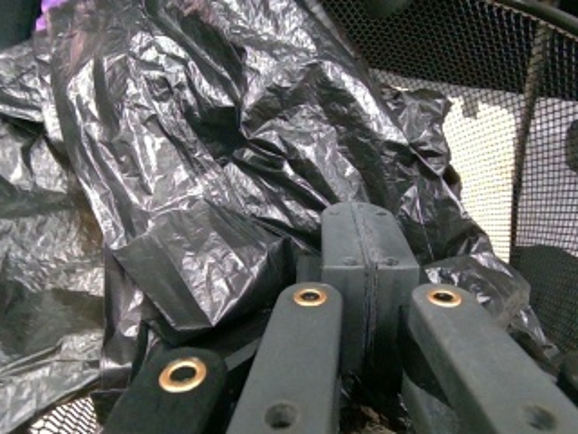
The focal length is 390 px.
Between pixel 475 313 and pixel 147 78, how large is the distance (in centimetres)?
12.6

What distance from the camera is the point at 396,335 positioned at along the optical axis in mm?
84

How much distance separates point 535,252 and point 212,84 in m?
0.466

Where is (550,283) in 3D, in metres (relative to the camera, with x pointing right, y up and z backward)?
(0.300, -0.076, -0.425)

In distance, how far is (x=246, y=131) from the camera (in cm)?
13.9

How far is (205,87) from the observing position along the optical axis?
14.0 cm

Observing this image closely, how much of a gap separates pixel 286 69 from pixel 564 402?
13.3cm

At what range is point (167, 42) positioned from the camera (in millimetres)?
151

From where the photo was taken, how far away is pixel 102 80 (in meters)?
0.140

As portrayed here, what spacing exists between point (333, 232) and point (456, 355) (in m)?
0.045

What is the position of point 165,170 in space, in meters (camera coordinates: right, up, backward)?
(-0.038, 0.014, -0.124)

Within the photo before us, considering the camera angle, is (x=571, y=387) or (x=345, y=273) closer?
(x=571, y=387)

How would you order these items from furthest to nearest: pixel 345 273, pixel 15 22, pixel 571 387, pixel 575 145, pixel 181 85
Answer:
pixel 15 22
pixel 575 145
pixel 181 85
pixel 345 273
pixel 571 387

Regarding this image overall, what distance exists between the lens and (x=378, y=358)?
0.087m

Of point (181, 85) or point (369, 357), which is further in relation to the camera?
point (181, 85)

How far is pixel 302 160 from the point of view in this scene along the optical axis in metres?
0.134

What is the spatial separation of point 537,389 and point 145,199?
10.6 centimetres

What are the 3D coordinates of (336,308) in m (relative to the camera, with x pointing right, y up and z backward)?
(0.009, -0.016, -0.068)

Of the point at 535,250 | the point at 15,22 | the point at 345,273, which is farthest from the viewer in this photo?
the point at 15,22

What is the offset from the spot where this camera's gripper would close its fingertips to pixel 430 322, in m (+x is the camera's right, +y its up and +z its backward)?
(0.004, -0.011, 0.047)

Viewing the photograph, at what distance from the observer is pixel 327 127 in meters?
0.141

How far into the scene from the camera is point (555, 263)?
1.443 ft

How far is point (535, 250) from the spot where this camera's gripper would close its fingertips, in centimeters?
45.1

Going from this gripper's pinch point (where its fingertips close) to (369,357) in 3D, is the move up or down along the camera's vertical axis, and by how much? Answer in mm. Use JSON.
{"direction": "down", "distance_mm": 25}

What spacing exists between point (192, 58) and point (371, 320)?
0.382 feet

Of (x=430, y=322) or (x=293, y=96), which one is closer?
(x=430, y=322)

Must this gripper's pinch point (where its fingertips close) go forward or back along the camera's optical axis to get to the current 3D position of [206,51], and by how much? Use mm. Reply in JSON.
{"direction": "forward", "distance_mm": 40}
